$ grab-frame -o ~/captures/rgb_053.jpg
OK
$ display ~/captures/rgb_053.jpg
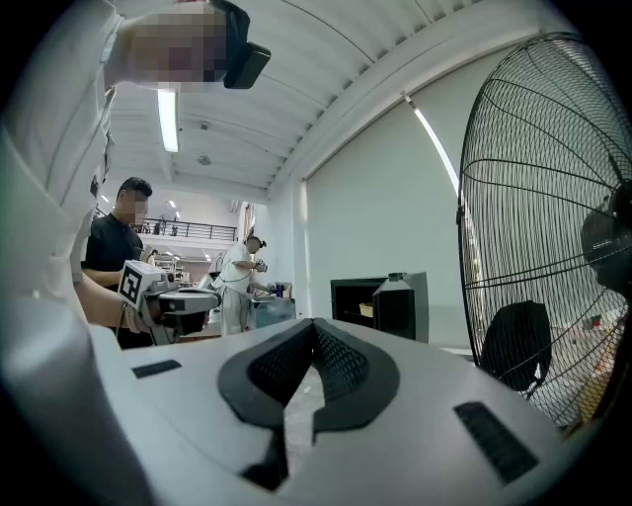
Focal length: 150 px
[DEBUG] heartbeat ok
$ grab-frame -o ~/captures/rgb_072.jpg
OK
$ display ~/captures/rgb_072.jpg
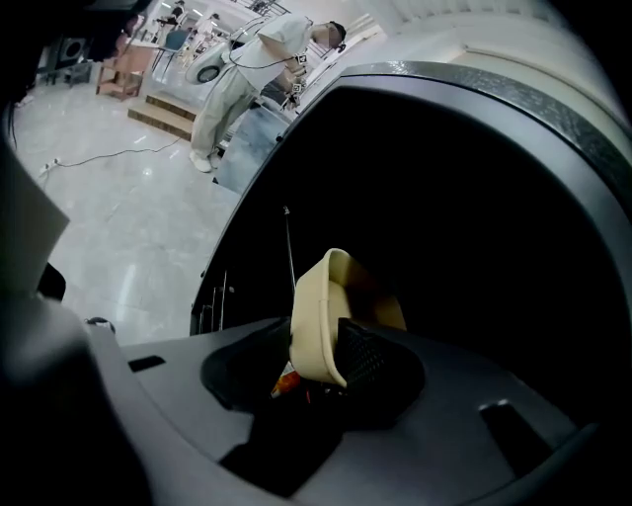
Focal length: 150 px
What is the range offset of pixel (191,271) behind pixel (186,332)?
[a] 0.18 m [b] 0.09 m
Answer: a
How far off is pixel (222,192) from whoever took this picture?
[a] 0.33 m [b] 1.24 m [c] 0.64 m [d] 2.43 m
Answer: b
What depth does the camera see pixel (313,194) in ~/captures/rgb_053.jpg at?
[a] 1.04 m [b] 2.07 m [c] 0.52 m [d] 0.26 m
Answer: b
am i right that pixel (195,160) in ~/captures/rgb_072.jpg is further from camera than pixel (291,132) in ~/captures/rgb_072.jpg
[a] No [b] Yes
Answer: b
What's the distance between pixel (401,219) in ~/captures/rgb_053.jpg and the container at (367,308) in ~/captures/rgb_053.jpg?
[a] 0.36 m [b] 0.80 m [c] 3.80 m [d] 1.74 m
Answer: b
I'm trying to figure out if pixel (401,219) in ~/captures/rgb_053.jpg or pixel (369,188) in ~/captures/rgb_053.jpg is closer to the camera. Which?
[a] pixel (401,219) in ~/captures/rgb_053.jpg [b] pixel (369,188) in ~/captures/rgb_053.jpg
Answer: a
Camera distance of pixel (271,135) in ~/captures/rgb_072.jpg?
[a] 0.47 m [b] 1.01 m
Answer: b
